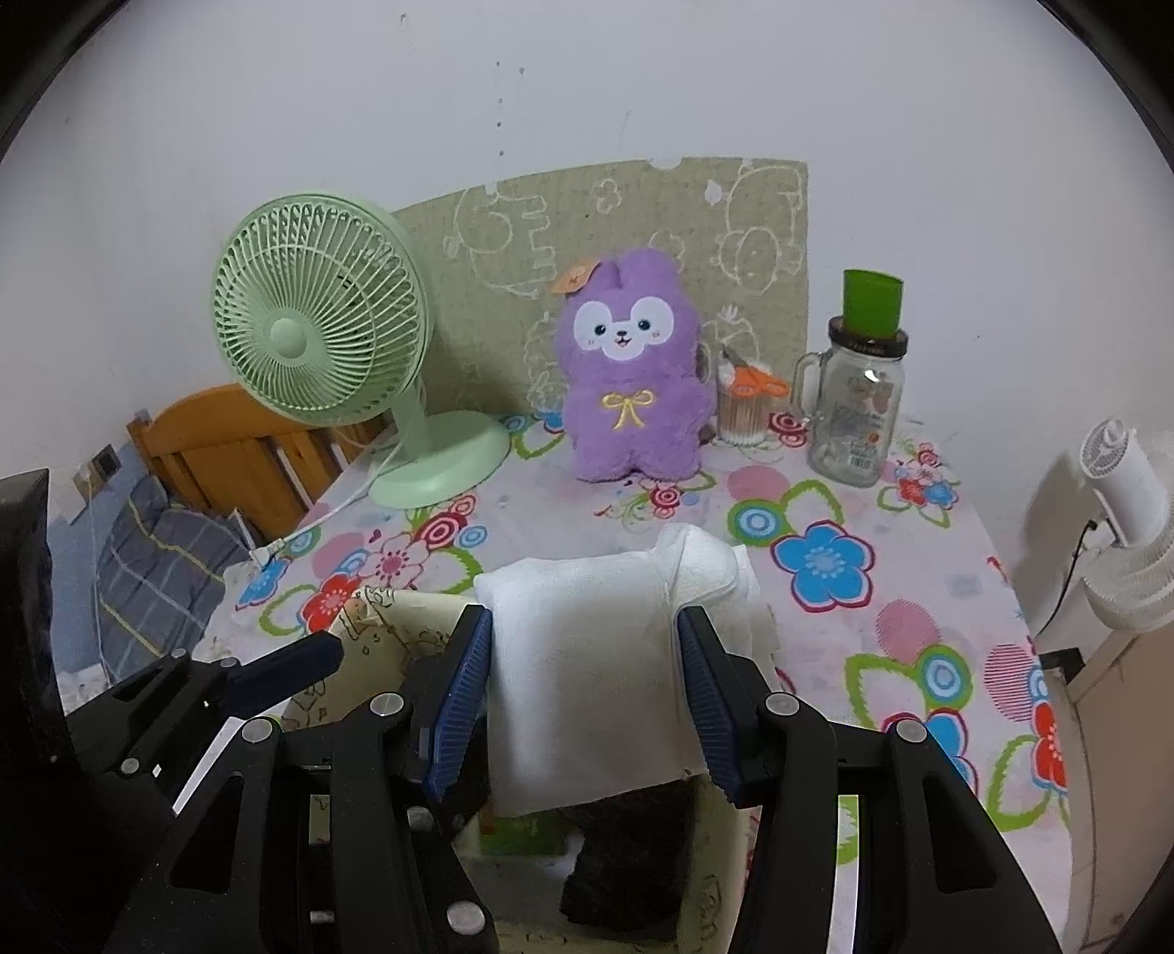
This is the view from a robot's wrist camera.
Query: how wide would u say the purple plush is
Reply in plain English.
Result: Approximately 4.7 inches.
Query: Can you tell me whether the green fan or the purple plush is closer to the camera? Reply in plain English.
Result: It looks like the green fan is nearer.
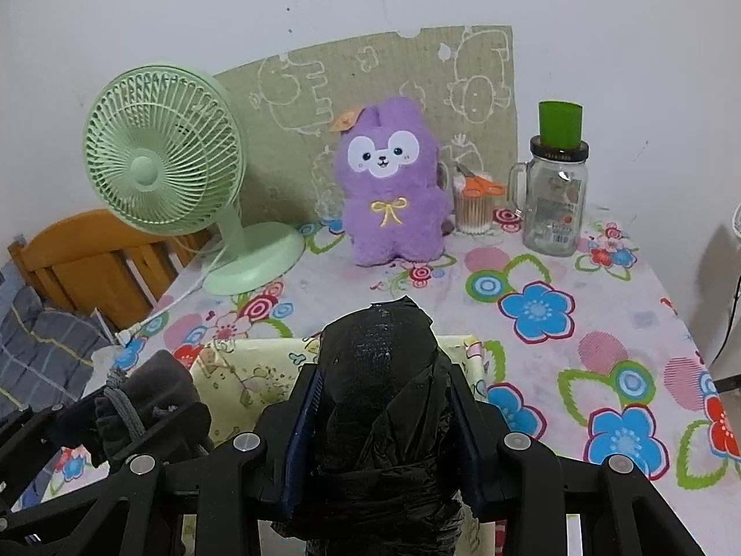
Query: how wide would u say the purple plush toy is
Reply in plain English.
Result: Approximately 4.7 inches.
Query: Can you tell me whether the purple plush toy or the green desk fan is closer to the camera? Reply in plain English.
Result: It looks like the green desk fan is nearer.
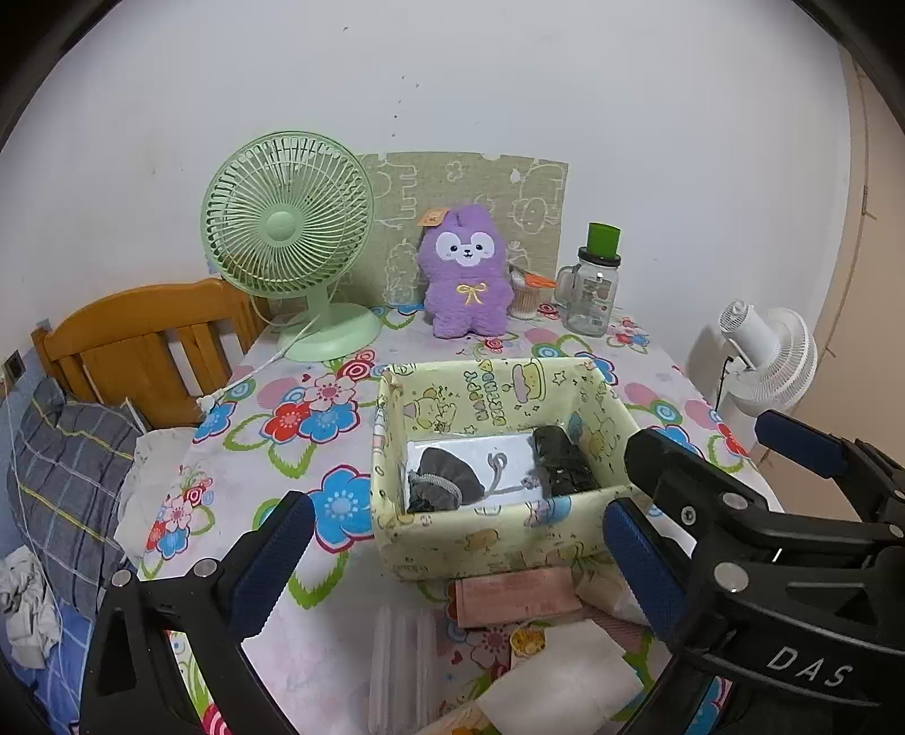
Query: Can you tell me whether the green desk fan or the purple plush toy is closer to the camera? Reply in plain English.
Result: It looks like the green desk fan is nearer.
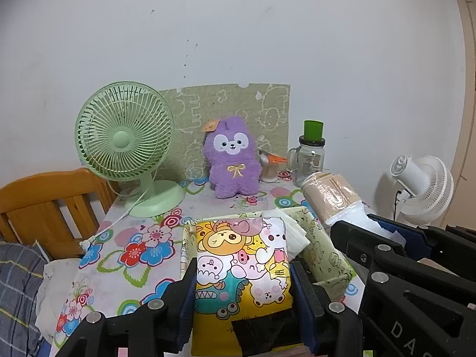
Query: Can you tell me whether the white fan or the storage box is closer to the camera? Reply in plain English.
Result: It looks like the storage box is nearer.
